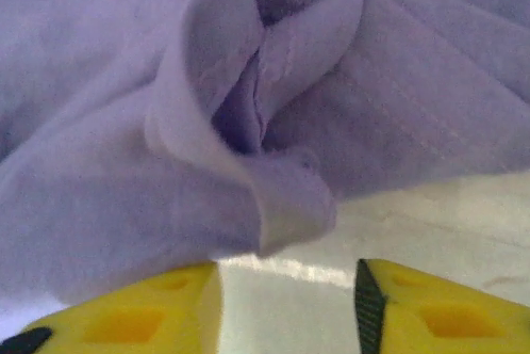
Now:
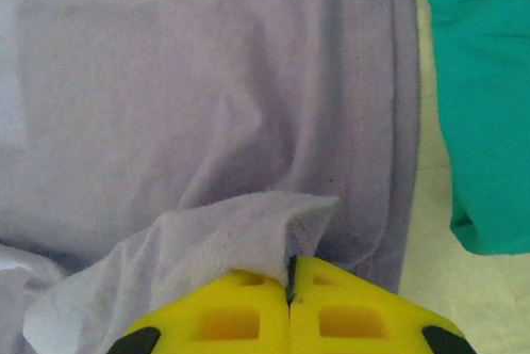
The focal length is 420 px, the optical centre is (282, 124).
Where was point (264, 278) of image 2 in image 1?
on the gripper
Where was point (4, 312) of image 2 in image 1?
out of view
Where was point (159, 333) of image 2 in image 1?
on the gripper
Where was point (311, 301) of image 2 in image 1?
on the gripper
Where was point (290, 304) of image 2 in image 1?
on the gripper
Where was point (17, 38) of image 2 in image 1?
out of view
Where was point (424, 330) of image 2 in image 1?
on the gripper
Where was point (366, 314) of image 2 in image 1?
on the gripper
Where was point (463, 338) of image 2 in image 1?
on the gripper
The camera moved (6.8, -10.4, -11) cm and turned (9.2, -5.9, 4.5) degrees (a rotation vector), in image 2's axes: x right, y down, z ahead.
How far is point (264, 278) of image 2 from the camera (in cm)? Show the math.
Match in image 1: it moves with the camera, so can't triangulate
Estimated depth: about 8.1 cm
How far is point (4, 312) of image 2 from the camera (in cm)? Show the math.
Match in image 1: out of view, so can't triangulate
Estimated depth: about 25.7 cm
